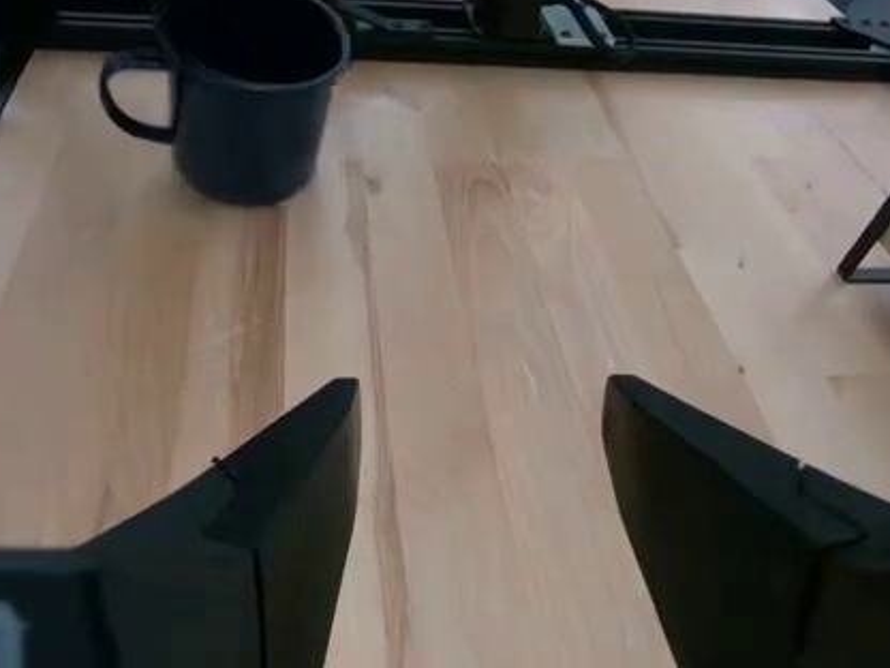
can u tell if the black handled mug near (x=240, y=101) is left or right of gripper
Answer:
Left
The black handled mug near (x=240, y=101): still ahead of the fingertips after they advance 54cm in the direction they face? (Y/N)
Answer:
N
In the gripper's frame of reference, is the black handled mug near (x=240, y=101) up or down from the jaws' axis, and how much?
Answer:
2.0cm up
